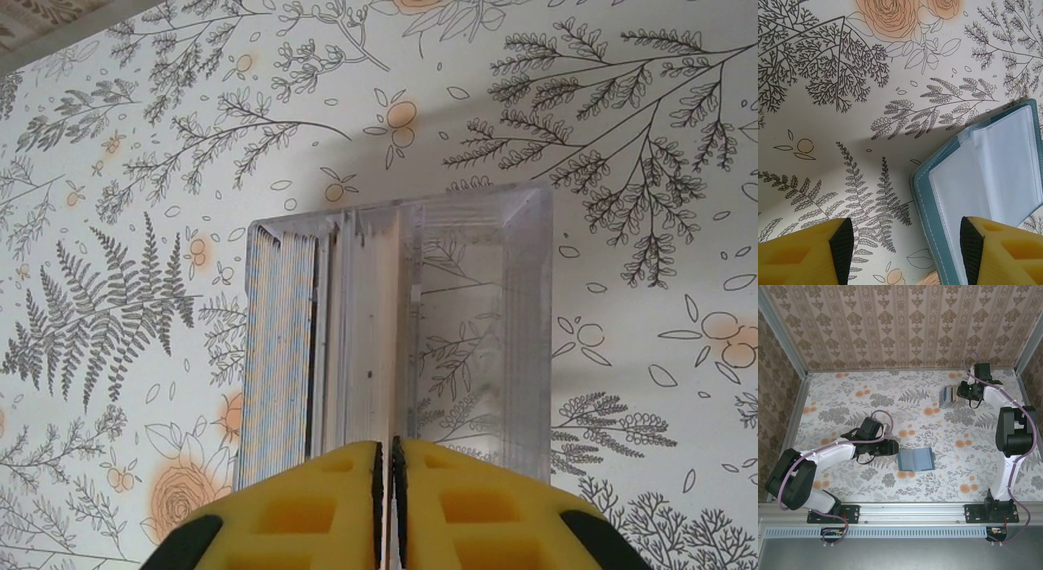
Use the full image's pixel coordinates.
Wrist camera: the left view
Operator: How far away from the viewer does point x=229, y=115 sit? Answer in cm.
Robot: Around 22.8 cm
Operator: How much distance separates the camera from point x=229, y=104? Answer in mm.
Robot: Around 229 mm
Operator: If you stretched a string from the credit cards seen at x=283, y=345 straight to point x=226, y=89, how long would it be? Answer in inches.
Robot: Around 5.9 in
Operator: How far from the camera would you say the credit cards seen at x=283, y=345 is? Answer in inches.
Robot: Around 5.9 in
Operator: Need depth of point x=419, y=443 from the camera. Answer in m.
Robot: Around 0.086 m
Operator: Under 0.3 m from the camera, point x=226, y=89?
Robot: Yes
